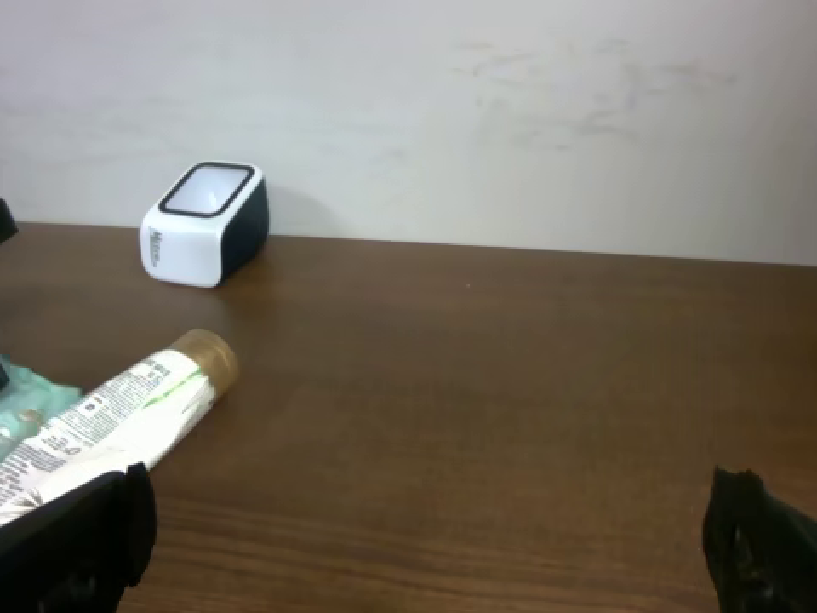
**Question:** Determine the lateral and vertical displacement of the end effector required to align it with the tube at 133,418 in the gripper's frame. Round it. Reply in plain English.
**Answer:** To center the tube at 133,418 on the tool axis, the gripper moves 0.16 m left and 0.12 m down.

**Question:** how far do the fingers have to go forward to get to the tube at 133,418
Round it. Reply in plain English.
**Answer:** Along the tool axis, the tube at 133,418 sits beyond the tool tip by 0.18 m.

